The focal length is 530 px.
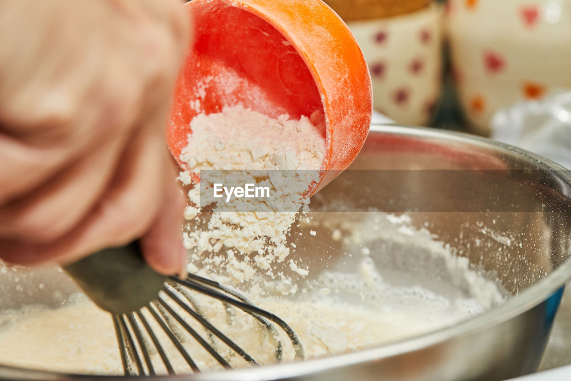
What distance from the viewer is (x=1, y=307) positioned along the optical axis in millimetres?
560

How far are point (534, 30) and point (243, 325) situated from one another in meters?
0.85

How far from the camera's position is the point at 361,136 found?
0.44 meters

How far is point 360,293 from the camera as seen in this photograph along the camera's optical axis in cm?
63

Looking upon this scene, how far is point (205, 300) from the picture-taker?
578 mm

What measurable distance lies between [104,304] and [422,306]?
408 millimetres

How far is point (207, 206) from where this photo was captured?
52 cm

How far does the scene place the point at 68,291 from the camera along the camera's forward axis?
591 mm

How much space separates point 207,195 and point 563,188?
0.30 metres

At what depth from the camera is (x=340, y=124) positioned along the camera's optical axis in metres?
0.41

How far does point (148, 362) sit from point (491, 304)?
364 mm

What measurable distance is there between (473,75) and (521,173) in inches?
29.0

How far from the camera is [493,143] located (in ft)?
1.73

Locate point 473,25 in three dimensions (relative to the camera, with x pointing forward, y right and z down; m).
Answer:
(1.12, 0.39, -0.35)

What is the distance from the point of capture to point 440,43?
3.96 ft

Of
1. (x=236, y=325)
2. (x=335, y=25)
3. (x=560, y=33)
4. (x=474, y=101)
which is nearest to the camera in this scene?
(x=335, y=25)

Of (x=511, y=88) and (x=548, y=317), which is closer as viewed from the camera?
(x=548, y=317)

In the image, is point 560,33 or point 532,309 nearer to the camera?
point 532,309

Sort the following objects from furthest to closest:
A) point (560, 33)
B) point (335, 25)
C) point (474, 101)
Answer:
point (474, 101) → point (560, 33) → point (335, 25)

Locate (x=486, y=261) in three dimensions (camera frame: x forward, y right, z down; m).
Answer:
(0.55, 0.21, 0.07)

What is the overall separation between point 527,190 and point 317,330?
0.24 metres

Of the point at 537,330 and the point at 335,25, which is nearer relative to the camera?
the point at 537,330

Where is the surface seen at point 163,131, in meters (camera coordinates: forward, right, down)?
(0.22, -0.05, -0.02)
